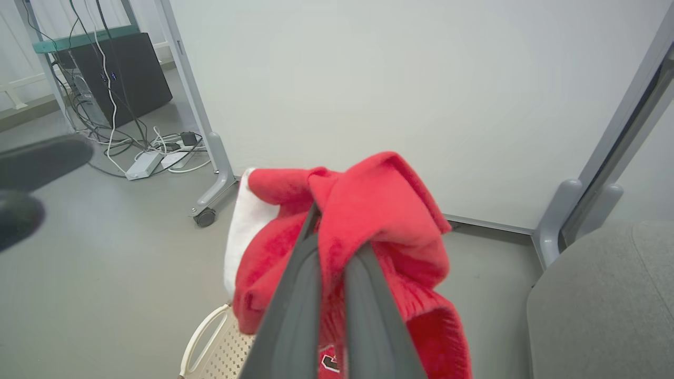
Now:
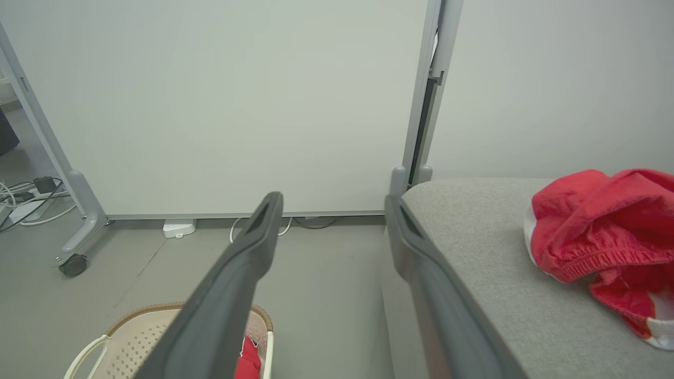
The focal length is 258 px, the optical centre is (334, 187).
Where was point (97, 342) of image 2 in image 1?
[220, 311]
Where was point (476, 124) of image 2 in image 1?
out of view
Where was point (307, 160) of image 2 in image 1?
[447, 153]
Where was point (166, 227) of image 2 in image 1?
hidden
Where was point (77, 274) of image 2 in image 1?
[206, 225]
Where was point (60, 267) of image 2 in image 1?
[194, 218]
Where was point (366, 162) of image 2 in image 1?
[526, 167]
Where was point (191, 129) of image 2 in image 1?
[324, 103]
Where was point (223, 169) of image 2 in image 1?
[347, 150]
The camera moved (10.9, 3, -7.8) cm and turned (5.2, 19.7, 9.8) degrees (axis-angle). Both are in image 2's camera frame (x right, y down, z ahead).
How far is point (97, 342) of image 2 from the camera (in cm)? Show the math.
In image 1: (220, 311)
Lens distortion: too large to triangulate
Depth ~ 39.2 cm
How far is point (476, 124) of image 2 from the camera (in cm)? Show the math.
In image 1: out of view, so can't triangulate
Depth ~ 69.0 cm
